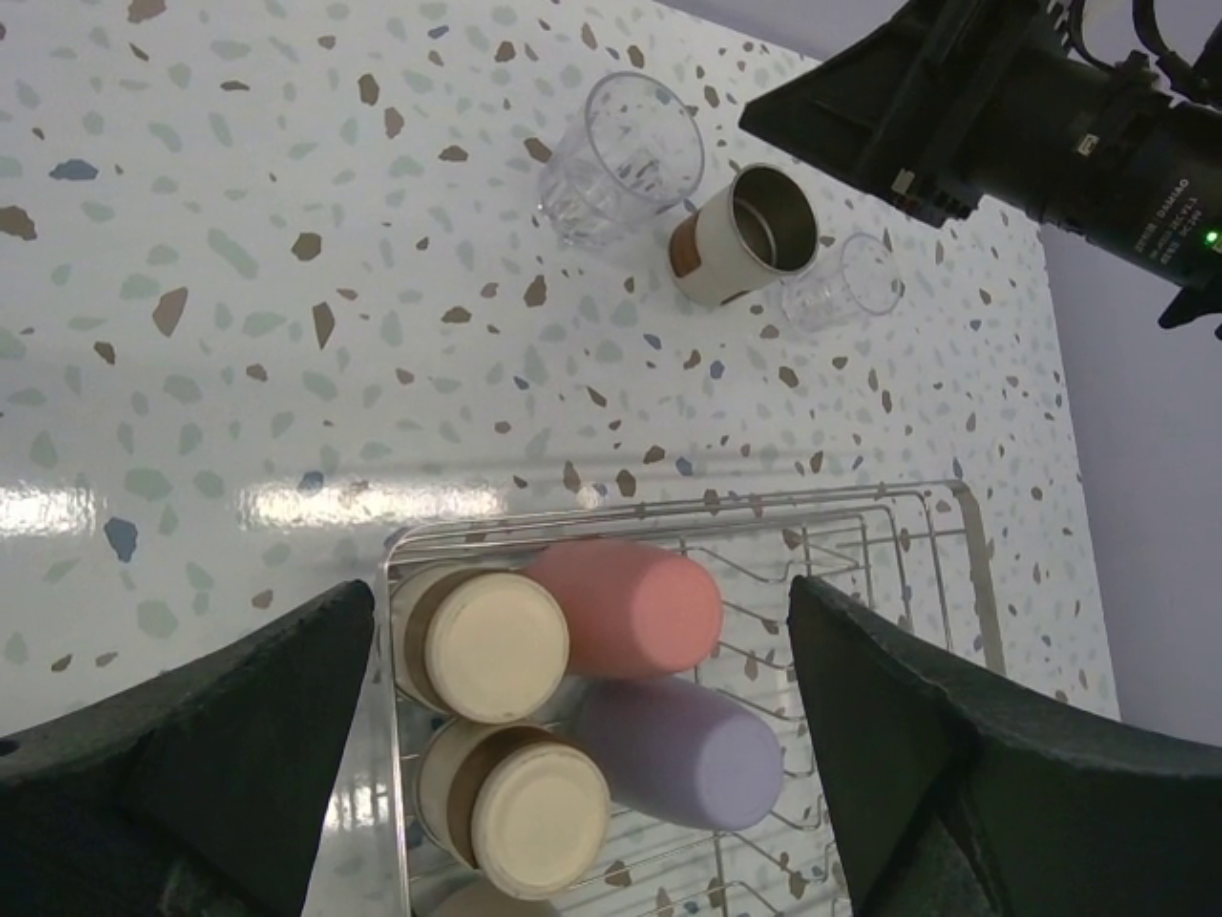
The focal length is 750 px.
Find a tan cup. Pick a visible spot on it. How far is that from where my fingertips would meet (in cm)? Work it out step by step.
Where the fingertips would meet: at (582, 587), depth ≈ 14.8 cm
Tan cup: at (510, 797), depth ≈ 31.5 cm
Ahead = object depth - fingertip depth = 31.5 - 14.8 = 16.7 cm
Right of the fingertips ≈ -4.0 cm
Down from the fingertips ≈ 11.7 cm
Straight-line distance = √(ahead² + right² + down²) = √(16.7² + (-4.0)² + 11.7²) = 20.8 cm
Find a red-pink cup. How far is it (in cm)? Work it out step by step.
Location: (638, 602)
Edge pixels: (622, 541), (622, 677)
Apparent size = 677 - 541 = 136 px
Actual size ≈ 6.5 cm
Distance = focal length · actual size / apparent size = 750 · 6.5 / 136 = 35.8 cm
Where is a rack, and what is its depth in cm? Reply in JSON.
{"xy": [905, 549], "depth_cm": 62.7}
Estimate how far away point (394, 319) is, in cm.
43.6
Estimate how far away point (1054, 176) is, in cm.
28.6
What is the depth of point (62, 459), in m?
0.345
